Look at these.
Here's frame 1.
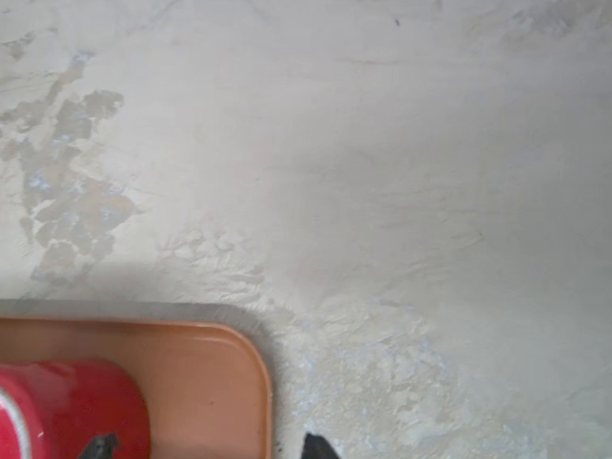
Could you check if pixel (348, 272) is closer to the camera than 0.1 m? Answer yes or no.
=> No
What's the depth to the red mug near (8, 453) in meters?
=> 0.144 m
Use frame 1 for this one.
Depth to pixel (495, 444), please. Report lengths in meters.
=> 0.215 m
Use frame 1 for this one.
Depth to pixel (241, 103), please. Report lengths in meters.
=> 0.276 m
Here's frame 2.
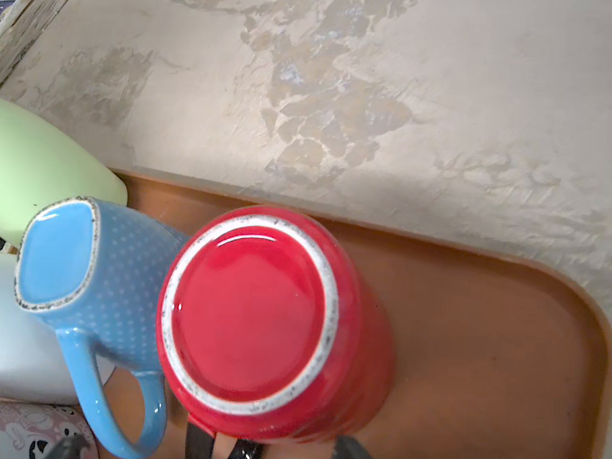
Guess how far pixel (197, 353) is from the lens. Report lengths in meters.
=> 0.149 m
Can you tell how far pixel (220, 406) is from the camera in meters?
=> 0.138 m
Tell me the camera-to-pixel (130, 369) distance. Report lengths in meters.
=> 0.198 m
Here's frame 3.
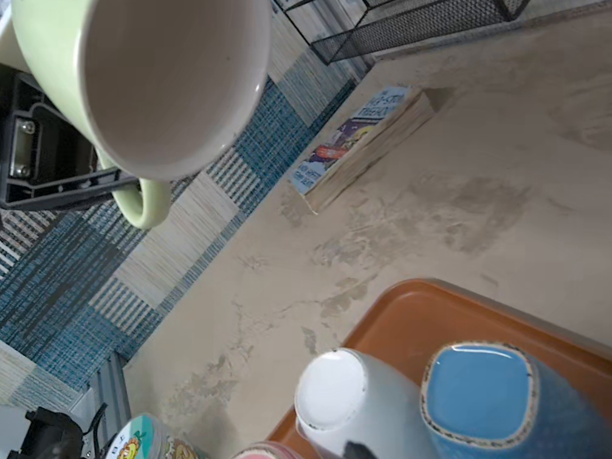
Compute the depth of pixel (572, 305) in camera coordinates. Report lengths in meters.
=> 0.338 m
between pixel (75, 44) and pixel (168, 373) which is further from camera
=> Pixel (168, 373)
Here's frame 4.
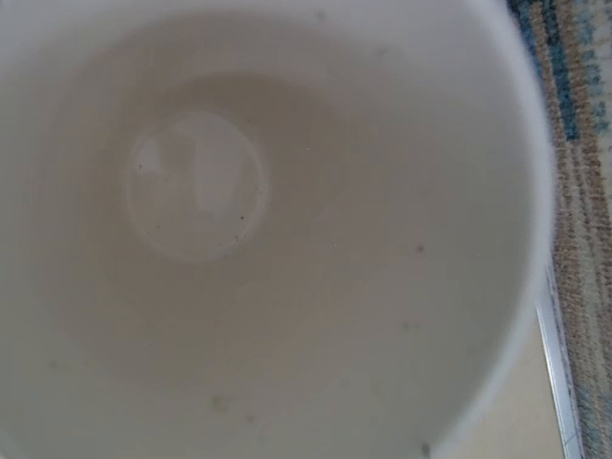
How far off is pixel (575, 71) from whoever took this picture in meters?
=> 0.228 m
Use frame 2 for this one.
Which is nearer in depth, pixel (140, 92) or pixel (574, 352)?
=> Pixel (574, 352)
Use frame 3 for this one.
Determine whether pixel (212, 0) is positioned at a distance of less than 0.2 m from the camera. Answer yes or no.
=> Yes
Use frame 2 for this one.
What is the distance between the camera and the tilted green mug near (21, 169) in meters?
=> 0.215 m
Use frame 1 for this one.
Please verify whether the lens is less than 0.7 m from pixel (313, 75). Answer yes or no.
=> Yes
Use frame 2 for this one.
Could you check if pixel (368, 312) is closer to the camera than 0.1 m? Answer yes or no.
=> No
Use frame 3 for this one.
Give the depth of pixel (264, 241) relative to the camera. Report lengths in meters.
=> 0.650 m
